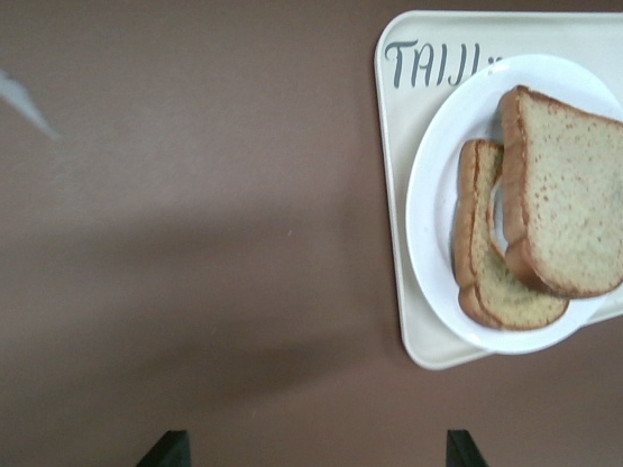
| fingertip-to-plate @ <469, 115> lateral offset | right 101 millimeters |
| the plate @ <469, 115> offset above or below gripper aim (wrist camera) | up 166 millimeters |
| depth reading for the plate @ <469, 115> | 320 millimeters |
